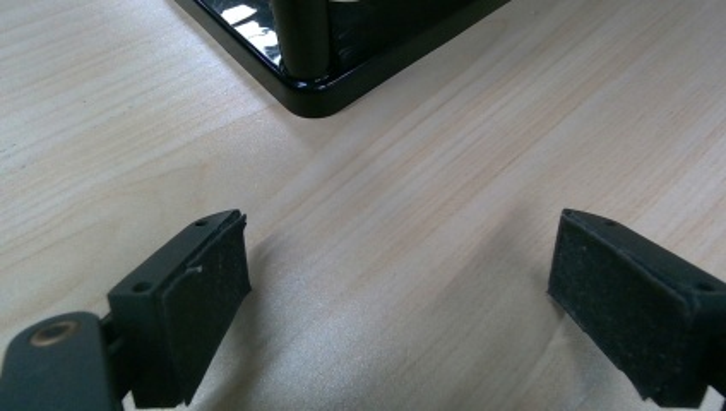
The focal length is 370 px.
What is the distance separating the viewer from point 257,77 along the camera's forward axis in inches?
5.33

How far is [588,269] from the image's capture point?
0.251 feet

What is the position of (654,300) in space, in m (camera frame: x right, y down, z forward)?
(0.049, 0.016, 0.061)

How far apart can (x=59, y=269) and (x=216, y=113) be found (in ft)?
0.22

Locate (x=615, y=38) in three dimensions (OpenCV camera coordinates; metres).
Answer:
(0.102, -0.068, 0.149)

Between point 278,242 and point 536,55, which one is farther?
point 536,55

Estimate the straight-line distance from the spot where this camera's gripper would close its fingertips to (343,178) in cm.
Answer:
2.3

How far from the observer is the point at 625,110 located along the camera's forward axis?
5.16 inches

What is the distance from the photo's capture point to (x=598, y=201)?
11.4cm

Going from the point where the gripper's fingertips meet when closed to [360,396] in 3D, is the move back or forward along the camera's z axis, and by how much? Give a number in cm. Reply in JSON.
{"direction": "back", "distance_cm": 2.4}

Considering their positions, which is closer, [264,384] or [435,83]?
[264,384]

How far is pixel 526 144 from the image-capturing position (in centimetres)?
12.4

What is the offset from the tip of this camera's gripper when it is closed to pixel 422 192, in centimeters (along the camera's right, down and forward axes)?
(0.9, -1.2, 0.2)

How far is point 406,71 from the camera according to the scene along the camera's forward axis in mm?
140

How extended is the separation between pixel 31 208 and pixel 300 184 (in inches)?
3.21

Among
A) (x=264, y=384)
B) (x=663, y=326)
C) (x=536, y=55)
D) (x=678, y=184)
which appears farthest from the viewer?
(x=536, y=55)

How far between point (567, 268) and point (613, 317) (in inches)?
0.56

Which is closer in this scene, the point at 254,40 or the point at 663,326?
the point at 663,326

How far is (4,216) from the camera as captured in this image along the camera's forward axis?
0.363ft

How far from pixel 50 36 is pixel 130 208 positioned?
9.4 cm

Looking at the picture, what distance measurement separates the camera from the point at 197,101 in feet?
0.43

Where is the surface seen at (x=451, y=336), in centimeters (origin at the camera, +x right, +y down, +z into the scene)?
(2.3, 3.4, 9.6)

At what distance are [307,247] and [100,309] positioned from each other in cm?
5.7

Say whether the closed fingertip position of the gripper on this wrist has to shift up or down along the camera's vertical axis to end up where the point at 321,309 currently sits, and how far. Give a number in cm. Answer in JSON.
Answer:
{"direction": "down", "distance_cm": 2.0}

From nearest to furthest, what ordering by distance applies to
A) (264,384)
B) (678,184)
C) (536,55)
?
(264,384)
(678,184)
(536,55)

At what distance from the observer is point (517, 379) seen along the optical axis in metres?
0.09

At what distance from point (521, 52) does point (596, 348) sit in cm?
10.9
